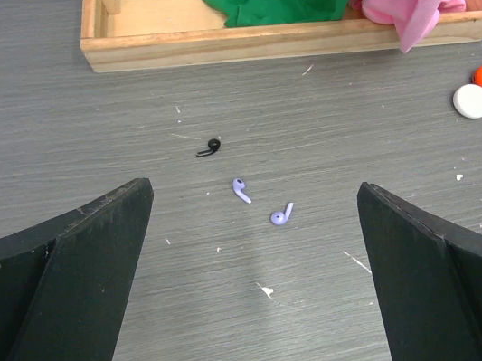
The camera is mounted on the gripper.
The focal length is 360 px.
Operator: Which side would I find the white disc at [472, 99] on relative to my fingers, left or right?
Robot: right
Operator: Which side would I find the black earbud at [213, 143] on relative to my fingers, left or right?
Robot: left
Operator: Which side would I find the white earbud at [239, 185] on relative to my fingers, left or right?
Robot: left
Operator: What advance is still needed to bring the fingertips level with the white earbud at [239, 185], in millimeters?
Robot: about 145 mm
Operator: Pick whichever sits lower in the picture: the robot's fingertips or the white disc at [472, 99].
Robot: the robot's fingertips
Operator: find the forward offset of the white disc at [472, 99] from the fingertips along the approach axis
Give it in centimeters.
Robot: about 27.0 cm
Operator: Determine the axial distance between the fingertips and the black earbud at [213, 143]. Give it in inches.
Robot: about 7.8 in
